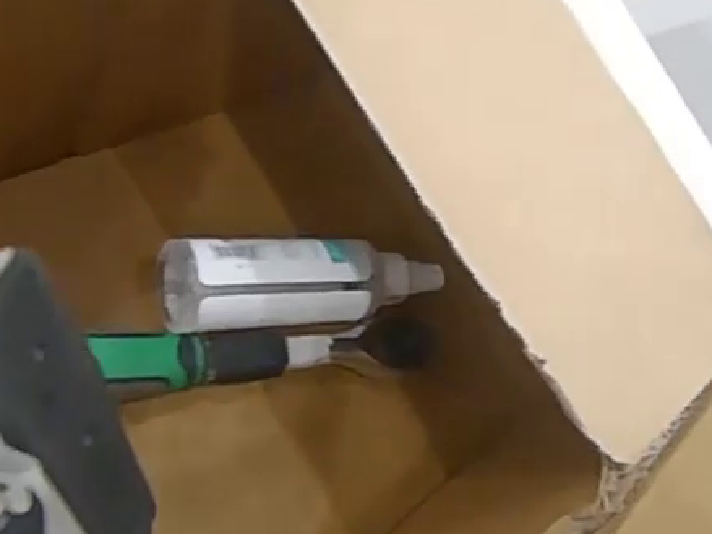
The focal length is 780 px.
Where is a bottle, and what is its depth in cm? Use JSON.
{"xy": [284, 279], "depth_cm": 32.8}
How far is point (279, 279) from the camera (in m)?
0.328
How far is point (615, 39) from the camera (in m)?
0.653
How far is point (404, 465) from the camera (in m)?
0.372
